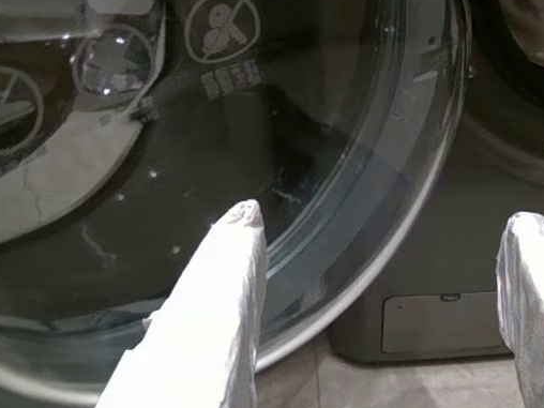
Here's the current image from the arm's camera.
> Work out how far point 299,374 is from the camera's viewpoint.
935 millimetres
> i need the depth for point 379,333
876 millimetres
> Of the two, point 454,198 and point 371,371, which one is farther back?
point 371,371
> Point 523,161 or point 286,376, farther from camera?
point 286,376
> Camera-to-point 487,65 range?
667 millimetres
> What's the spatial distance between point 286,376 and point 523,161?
431 millimetres
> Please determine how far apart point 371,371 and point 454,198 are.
316 millimetres
